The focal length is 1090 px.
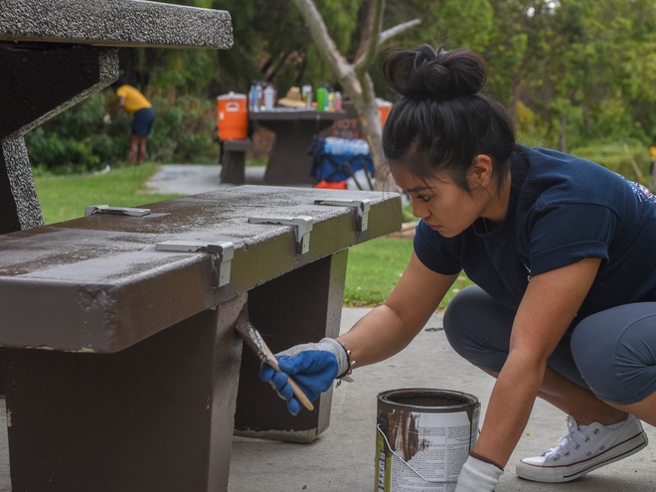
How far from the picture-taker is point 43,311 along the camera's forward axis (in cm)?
171

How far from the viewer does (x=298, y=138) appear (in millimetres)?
14112

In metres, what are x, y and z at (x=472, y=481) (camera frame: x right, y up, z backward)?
(0.31, -0.50, -2.32)

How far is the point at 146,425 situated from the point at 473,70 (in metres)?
1.06

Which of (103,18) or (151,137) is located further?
(151,137)

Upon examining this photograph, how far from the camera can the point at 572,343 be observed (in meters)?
2.52

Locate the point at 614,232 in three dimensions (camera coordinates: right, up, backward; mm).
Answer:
(647, 31, -2453)

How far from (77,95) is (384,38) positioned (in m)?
7.04

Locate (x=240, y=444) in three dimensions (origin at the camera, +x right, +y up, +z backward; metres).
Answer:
(-0.26, -0.59, -3.24)

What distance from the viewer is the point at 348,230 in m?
3.03

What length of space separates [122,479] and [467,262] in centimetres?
97

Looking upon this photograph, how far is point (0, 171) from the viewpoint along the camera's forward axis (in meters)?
3.54

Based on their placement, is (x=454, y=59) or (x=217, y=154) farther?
(x=217, y=154)

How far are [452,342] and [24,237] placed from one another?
1.18 meters

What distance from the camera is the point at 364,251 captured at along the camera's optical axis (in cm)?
851

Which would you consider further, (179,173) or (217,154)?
(217,154)

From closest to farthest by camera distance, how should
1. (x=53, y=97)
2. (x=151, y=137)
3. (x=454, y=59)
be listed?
1. (x=454, y=59)
2. (x=53, y=97)
3. (x=151, y=137)

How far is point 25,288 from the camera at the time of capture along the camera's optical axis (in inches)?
67.5

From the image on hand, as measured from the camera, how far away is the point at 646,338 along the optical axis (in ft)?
7.91

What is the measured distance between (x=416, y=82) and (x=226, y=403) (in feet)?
2.73

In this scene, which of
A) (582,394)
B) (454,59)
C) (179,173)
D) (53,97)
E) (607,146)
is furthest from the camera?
(607,146)

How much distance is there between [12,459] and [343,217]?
1047 mm

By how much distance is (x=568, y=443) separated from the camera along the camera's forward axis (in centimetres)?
290
